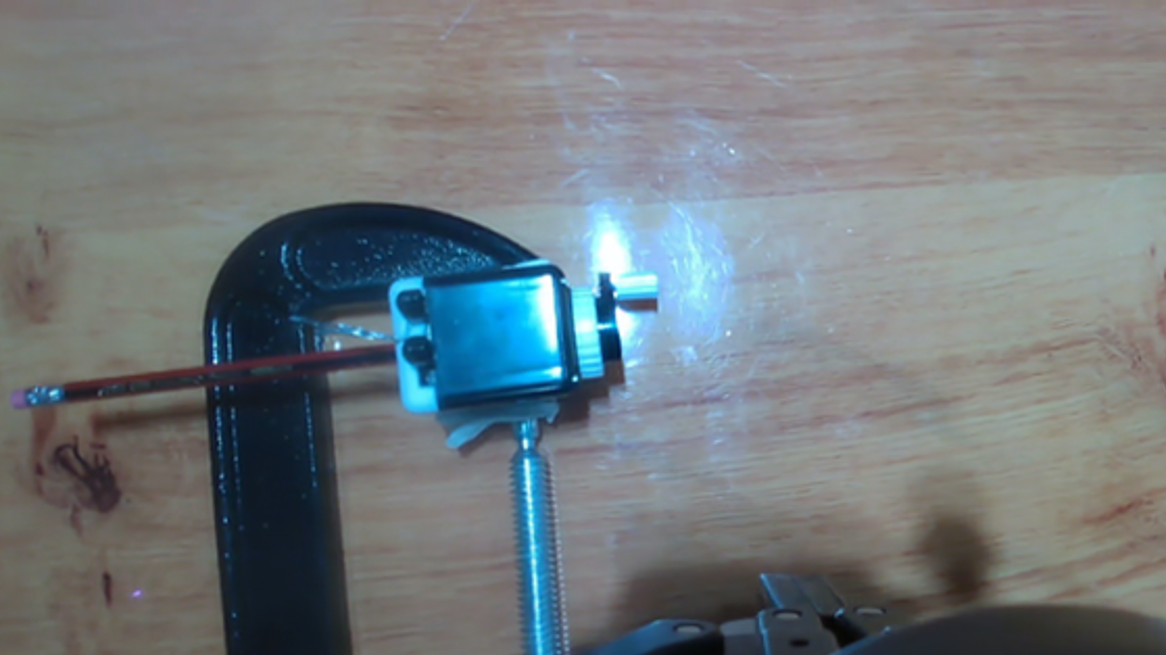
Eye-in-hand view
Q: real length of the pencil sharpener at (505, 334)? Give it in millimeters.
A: I make the pencil sharpener at (505, 334) about 75 mm.
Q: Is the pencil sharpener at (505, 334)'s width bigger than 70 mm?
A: No.
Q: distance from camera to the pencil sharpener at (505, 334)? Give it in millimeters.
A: It's 308 mm away.
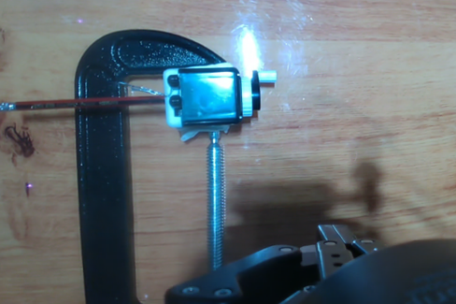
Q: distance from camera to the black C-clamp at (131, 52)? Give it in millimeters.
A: It's 386 mm away.
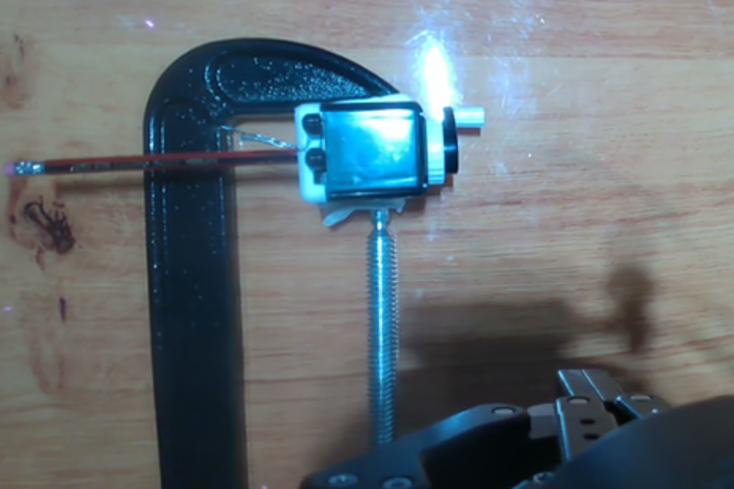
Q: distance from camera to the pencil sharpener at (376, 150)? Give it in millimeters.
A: It's 327 mm away.
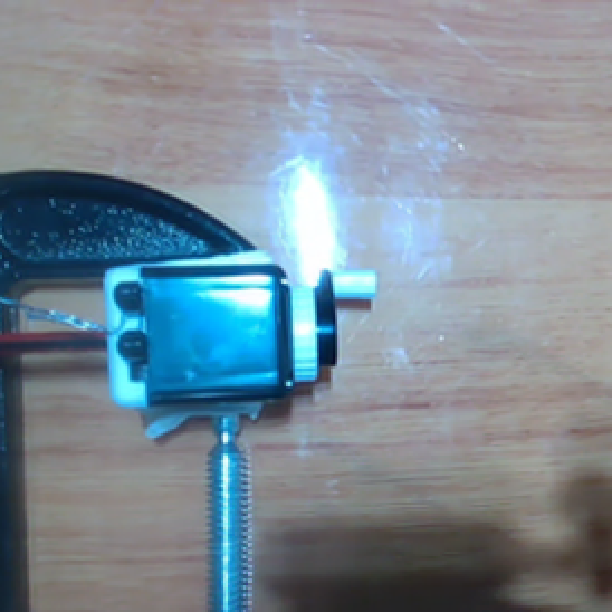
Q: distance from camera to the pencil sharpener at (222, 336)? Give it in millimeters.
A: It's 323 mm away.
